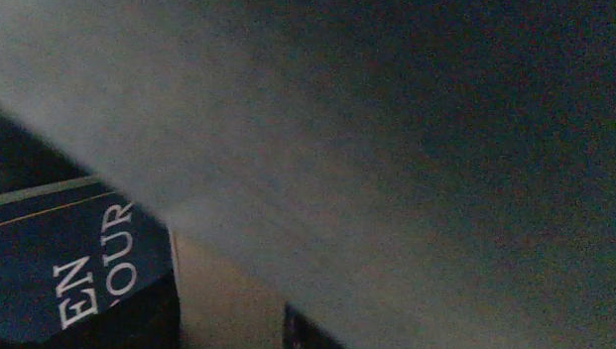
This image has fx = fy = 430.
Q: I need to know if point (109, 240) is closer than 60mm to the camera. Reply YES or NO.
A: NO.
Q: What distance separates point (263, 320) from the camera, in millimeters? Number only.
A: 97
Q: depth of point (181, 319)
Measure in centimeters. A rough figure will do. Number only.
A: 9
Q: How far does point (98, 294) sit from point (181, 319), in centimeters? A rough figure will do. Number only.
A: 7
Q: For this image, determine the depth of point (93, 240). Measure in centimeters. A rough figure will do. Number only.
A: 14
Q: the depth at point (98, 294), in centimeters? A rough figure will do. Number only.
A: 14
